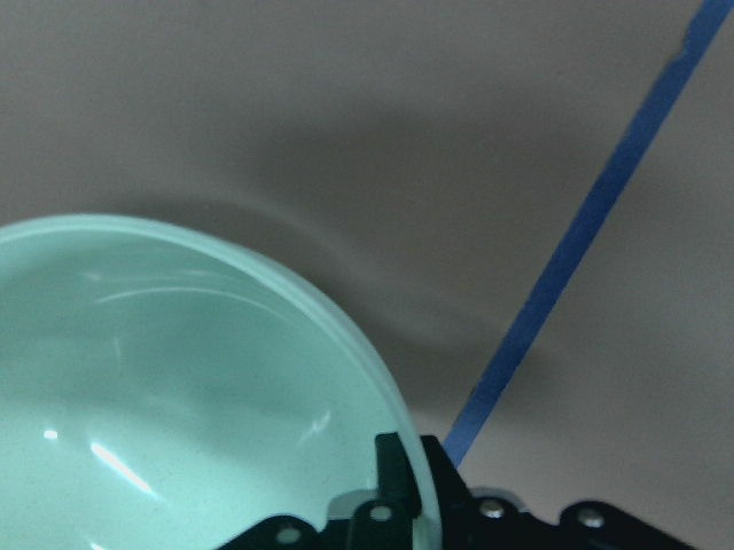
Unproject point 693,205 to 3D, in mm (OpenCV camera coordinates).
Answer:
(109, -24, 179)

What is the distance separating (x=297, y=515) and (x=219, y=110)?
0.140 meters

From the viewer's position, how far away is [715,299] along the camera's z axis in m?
0.184

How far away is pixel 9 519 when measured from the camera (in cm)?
18.2

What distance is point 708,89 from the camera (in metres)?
0.173

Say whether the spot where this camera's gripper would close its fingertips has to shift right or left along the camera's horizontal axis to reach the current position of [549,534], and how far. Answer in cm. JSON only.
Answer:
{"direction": "right", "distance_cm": 2.3}

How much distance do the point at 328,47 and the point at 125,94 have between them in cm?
6.8

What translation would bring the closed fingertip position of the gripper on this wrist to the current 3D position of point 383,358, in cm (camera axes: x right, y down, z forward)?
(-0.8, -2.9, 2.9)

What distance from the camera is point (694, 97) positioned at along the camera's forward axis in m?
0.174

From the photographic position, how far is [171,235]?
17.1cm

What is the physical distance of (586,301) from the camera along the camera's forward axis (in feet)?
0.607

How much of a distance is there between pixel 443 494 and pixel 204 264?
0.340ft

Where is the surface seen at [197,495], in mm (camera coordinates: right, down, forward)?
(-61, 77, 188)

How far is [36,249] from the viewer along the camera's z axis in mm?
168

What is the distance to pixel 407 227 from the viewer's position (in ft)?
0.594

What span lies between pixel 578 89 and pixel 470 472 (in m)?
0.139

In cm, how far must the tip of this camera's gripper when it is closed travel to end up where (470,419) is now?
4.1

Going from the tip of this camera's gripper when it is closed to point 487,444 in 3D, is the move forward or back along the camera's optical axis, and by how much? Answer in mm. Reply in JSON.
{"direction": "forward", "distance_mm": 34}

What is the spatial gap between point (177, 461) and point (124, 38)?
14.3cm

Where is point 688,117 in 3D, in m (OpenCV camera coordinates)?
(0.105, -0.053, 0.175)

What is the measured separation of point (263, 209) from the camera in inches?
7.09

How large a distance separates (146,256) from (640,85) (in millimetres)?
171
